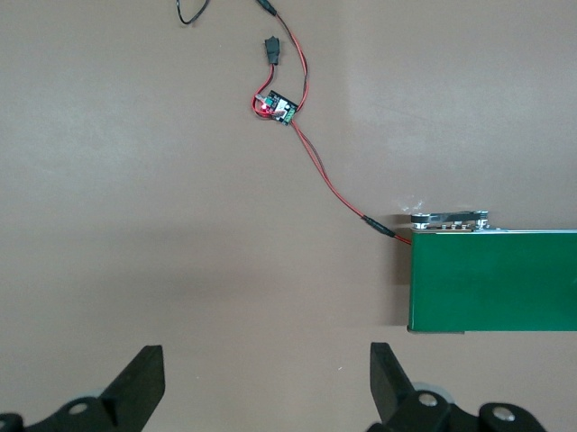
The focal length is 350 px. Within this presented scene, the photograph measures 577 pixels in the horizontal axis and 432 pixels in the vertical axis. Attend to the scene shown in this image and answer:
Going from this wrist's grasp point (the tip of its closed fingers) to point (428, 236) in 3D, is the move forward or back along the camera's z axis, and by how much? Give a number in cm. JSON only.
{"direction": "forward", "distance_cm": 33.2}

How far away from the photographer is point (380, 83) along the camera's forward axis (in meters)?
0.54

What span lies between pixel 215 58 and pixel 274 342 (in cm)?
47.5

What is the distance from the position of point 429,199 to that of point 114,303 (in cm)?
55.8

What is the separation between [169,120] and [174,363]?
1.365ft

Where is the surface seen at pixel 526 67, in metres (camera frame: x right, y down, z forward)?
(0.356, -0.231, 0.525)

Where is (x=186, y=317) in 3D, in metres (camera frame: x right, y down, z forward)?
(-0.181, 0.168, 0.599)

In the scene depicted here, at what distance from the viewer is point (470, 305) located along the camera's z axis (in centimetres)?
50.5

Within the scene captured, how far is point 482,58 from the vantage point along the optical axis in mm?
525

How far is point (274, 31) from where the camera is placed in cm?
53.0

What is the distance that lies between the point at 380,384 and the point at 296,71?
0.50 meters

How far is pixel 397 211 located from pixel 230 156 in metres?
0.28

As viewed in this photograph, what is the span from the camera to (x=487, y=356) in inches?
23.28

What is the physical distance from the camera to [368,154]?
21.70 inches

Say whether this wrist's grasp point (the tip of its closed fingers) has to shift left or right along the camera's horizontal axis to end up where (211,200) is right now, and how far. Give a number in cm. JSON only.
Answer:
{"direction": "left", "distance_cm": 12.0}

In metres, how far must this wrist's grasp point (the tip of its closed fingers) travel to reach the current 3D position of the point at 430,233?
0.39

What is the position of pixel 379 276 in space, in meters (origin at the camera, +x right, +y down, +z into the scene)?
(0.145, 0.094, 0.578)

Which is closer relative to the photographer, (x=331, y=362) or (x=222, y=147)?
(x=222, y=147)

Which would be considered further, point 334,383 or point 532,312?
point 334,383

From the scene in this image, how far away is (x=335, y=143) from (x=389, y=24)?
0.19 metres

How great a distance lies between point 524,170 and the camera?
1.790 feet

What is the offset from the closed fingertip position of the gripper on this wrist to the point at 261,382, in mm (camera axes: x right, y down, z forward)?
(-41, 225, 447)

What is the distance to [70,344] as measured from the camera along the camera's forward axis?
61.3cm

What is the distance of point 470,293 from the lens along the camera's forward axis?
1.652 feet

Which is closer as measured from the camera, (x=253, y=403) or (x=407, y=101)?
(x=407, y=101)
